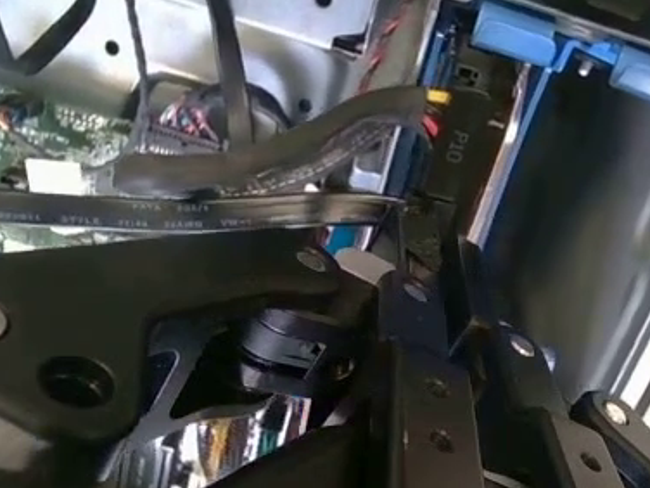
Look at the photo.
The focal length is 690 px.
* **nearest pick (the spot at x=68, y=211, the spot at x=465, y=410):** the spot at x=465, y=410
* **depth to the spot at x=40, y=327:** 76 mm
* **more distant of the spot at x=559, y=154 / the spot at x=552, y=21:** the spot at x=559, y=154
